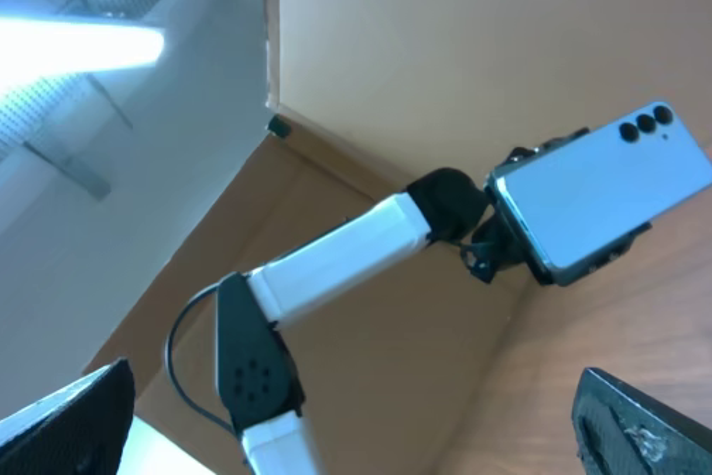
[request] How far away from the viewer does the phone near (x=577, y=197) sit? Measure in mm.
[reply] About 296 millimeters
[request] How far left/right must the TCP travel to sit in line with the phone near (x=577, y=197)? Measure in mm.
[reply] 143 millimeters right
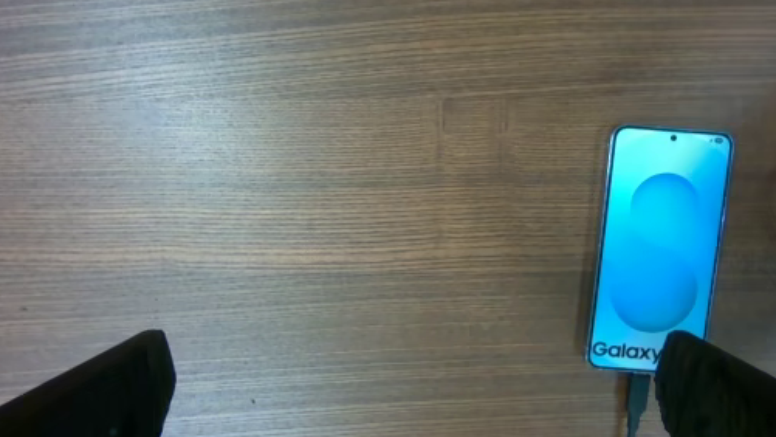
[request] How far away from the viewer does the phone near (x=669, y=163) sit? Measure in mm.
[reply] About 286 millimeters
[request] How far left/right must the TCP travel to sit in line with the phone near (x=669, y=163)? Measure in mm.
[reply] 143 millimeters right
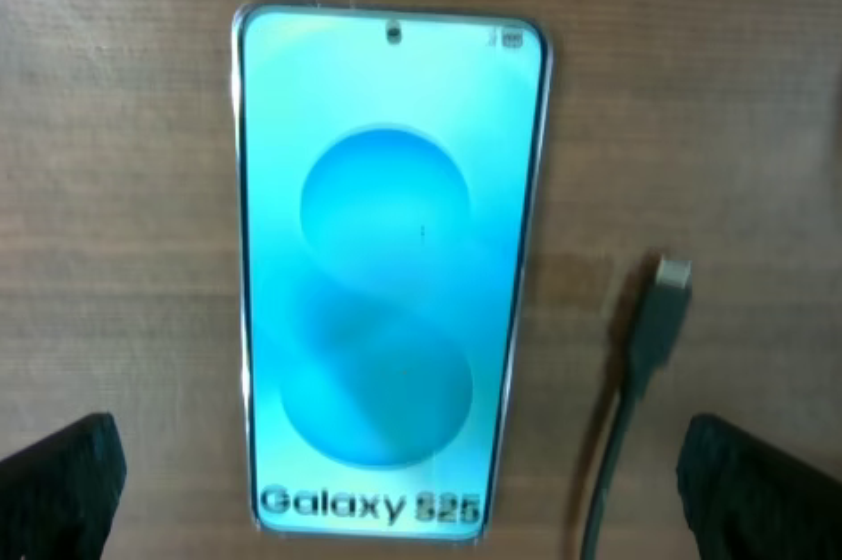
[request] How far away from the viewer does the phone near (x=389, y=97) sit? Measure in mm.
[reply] About 131 millimeters
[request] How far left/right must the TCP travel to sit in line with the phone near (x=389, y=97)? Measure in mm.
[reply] 3 millimeters left
